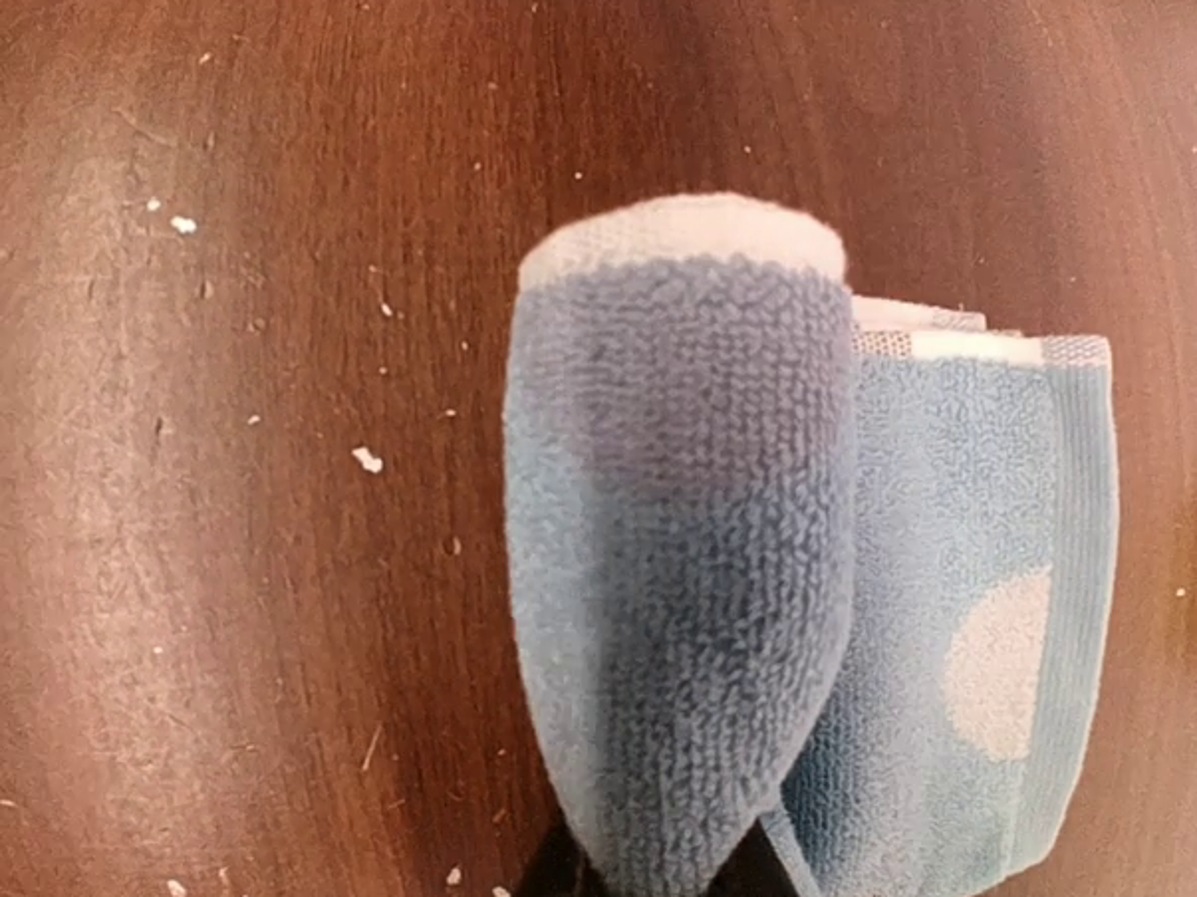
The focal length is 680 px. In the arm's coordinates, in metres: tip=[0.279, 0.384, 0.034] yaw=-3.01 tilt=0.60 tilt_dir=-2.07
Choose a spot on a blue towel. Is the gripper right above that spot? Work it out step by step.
Blue towel: at (675, 572)
Spot straight below the gripper: (611, 757)
Error right in the picture ≈ -0.009 m (as if seen from straight overhead; perspective puts the point's pixel right of the landing spot)
Error up in the picture ≈ 0.040 m
Picture right, in the arm's axes = (cos(yaw), sin(yaw)) = (cos(-3.01), sin(-3.01)) = (-0.991, -0.131)
Picture up, in the arm's axes = (-sin(yaw), cos(yaw)) = (0.131, -0.991)
Move = error right × picture right + error up × picture up = -0.009 × (-0.991, -0.131) + 0.040 × (0.131, -0.991) = (0.014, -0.038) m
Goal = tip + move = (0.279, 0.384) + (0.014, -0.038) = (0.293, 0.346) m
Length of the move = √(0.014² + (-0.038)²) = 0.040 m
Lined up (within 0.02 m)? 0.040 ≥ 0.02, so no
